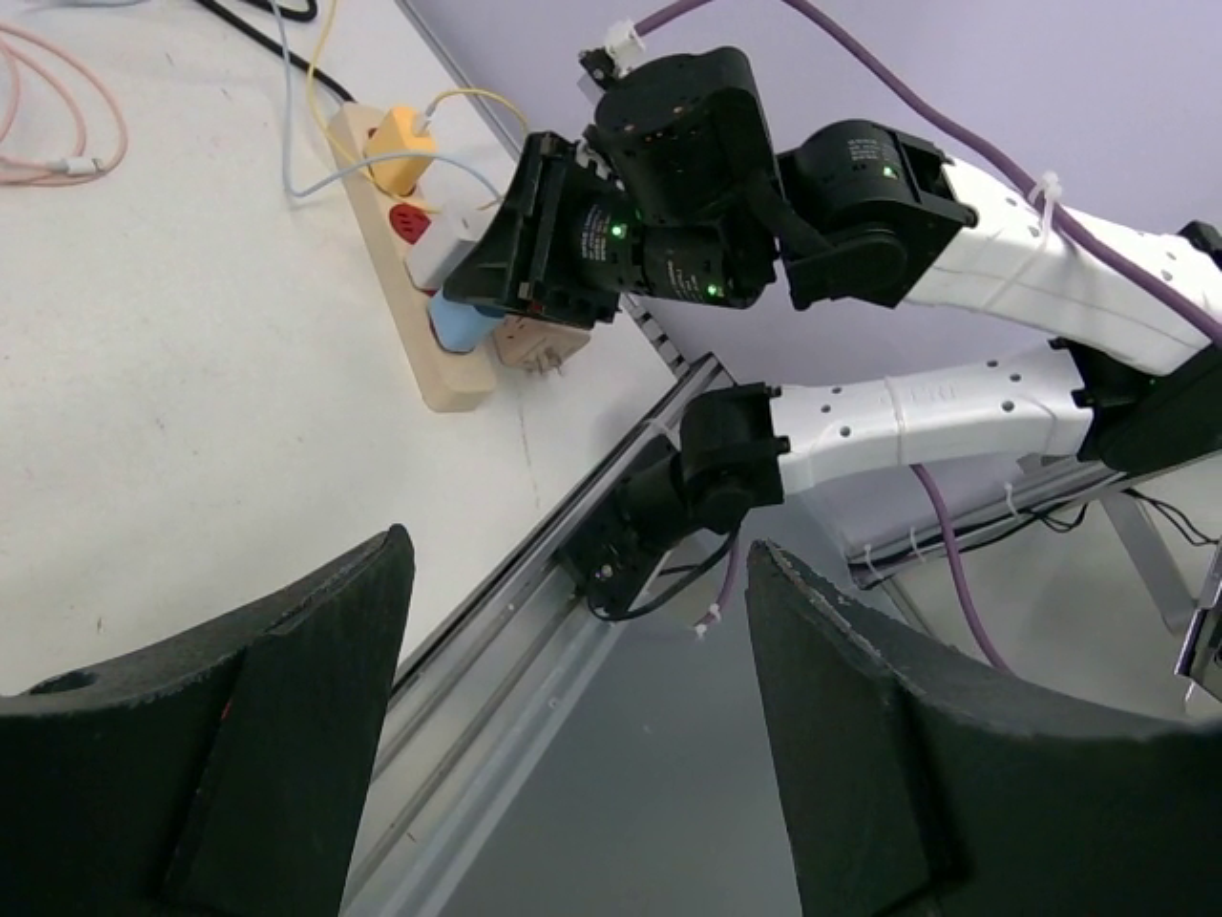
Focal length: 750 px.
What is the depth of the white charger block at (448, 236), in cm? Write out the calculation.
Real size ≈ 6.4 cm
Edges: (414, 283), (469, 210)
Size in the image = √((469 − 414)² + (283 − 210)²) = 91 px
Depth = focal length × real size ÷ size in the image = 750 × 6.4 ÷ 91 = 52.7 cm
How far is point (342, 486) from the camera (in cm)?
44.6
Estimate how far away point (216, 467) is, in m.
0.399
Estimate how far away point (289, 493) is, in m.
0.421
